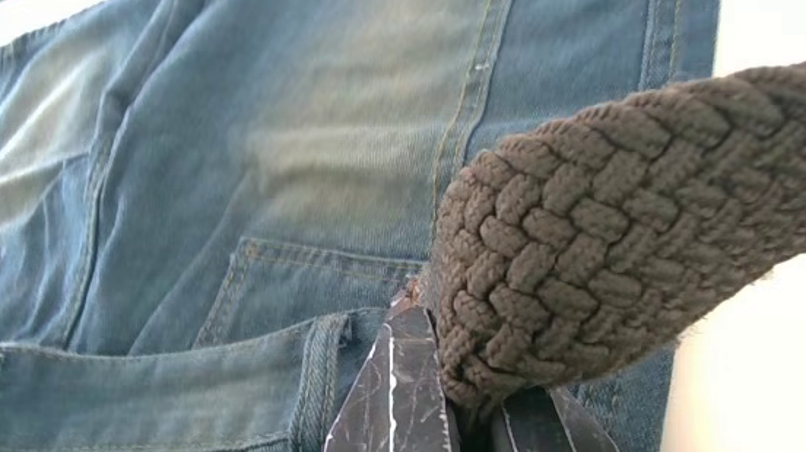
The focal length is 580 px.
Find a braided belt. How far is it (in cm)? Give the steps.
Position in the image: (628, 248)
Endpoints: (621, 99), (690, 324)
Size in the image = sqrt((690 - 621)^2 + (324 - 99)^2) = 235 px
Physical size ≈ 2.8 cm
Distance = focal length * physical size / size in the image = 580 * 2.8 / 235 = 6.9 cm
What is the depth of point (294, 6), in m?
0.312
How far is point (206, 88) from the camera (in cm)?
29.9
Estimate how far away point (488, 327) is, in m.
0.066
